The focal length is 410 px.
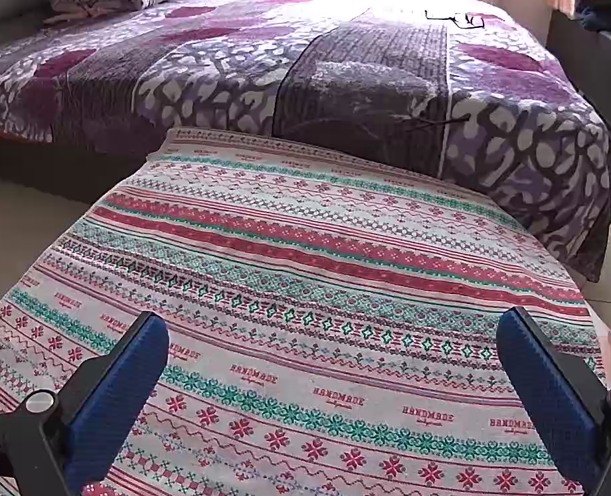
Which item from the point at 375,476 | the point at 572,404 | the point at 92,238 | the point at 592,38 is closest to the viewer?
the point at 572,404

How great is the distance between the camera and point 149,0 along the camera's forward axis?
136.1 centimetres

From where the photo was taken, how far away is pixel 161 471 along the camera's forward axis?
0.25 meters

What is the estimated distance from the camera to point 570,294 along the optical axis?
36.7 cm

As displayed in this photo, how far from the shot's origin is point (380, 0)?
1.25 m

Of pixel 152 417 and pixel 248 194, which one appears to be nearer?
pixel 152 417

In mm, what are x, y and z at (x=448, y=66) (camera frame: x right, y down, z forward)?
(252, -319, 641)

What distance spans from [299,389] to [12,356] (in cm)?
27.3

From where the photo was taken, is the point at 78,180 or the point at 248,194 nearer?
the point at 248,194

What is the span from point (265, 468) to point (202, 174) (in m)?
0.38

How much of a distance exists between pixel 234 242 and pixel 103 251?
0.15 meters

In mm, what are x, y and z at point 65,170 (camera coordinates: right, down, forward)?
(-577, -167, 846)

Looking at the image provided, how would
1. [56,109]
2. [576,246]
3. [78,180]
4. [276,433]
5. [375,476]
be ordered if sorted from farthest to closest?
[78,180] → [56,109] → [576,246] → [276,433] → [375,476]

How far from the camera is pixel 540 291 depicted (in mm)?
368

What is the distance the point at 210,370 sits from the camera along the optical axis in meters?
0.32

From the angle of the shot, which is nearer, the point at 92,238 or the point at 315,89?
the point at 92,238

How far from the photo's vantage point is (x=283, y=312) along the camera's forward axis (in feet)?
1.19

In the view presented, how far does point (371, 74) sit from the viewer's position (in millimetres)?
592

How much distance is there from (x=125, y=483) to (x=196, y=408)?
84 millimetres

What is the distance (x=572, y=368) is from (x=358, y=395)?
0.790ft

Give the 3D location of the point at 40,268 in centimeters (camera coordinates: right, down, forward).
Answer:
(-30.0, 3.1, 39.3)

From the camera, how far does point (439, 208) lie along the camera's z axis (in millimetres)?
472

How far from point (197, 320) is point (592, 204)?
0.54m
